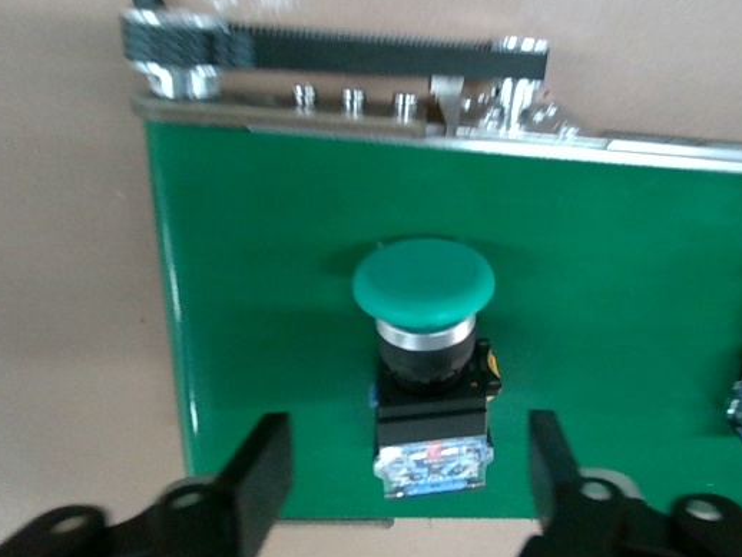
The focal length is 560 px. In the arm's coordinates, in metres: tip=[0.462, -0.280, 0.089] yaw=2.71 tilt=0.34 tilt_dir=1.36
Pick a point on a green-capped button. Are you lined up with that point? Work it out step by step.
Green-capped button: at (426, 355)
Going straight down, the gripper lands at: (410, 430)
Gap right in the picture ≈ 0.006 m
Gap up in the picture ≈ 0.024 m
Picture right, in the arm's axes = (cos(yaw), sin(yaw)) = (cos(2.71), sin(2.71)) = (-0.908, 0.418)
Picture up, in the arm's axes = (-sin(yaw), cos(yaw)) = (-0.418, -0.908)
Move = gap right * picture right + gap up * picture up = 0.006 * (-0.908, 0.418) + 0.024 * (-0.418, -0.908) = (-0.015, -0.019) m
Target = tip + move = (0.462, -0.280) + (-0.015, -0.019) = (0.447, -0.299) m
Length of the move = sqrt((-0.015)^2 + (-0.019)^2) = 0.024 m
Lined up (within 0.02 m)? 0.024 >= 0.02, so no
